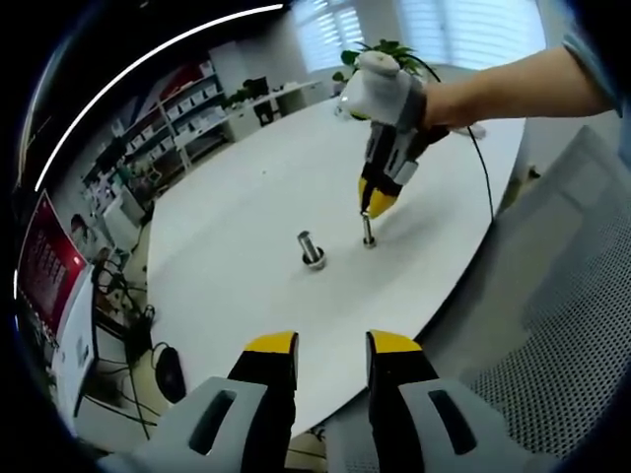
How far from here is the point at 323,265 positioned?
0.334 metres

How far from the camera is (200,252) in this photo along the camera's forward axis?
43.8 centimetres

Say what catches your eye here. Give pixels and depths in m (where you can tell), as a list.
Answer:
- grey mesh chair (562, 315)
- potted plant (397, 48)
- dark cable (487, 177)
- thin upright stud (368, 233): 0.324 m
- round white table (246, 197): 0.540 m

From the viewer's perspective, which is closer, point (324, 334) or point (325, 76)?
point (324, 334)

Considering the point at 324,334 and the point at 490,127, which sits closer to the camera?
the point at 324,334

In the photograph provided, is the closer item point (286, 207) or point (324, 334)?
point (324, 334)

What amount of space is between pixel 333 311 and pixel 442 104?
0.297m

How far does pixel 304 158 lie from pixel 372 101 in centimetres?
47.8

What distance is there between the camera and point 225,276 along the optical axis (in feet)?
1.211

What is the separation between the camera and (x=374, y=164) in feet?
0.862

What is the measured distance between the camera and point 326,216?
1.345 feet

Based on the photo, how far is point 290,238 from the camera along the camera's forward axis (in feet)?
1.284

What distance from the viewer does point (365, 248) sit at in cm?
33.7

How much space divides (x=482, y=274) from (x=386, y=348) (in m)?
0.266

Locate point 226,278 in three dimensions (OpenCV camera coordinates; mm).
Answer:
(-197, 75, 365)

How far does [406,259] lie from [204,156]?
511.3 centimetres

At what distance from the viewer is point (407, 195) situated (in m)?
0.397

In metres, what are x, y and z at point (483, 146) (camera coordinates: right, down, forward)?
(0.490, -0.295, 0.472)
